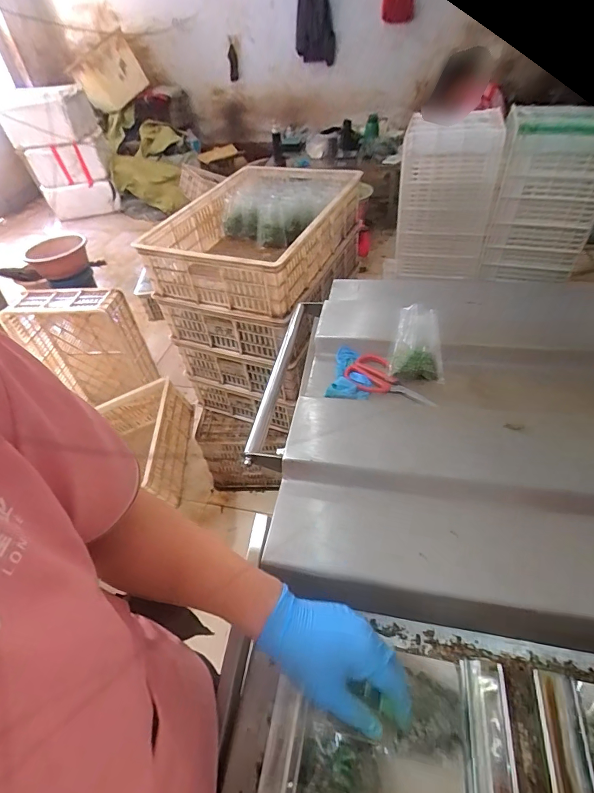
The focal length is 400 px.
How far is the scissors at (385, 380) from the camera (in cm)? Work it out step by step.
Edges: (370, 354), (430, 406)
Real size across the line of sight ≈ 13.8 cm
Apparent size = √((430 - 370)² + (406 - 354)²) = 79 px
Distance from the camera = focal length × real size / apparent size = 400 × 13.8 / 79 = 69.9 cm
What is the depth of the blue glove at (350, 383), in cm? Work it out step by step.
Edges: (348, 347), (348, 399)
Real size across the line of sight ≈ 9.1 cm
Apparent size = 399 - 347 = 52 px
Distance from the camera = focal length × real size / apparent size = 400 × 9.1 / 52 = 70.0 cm
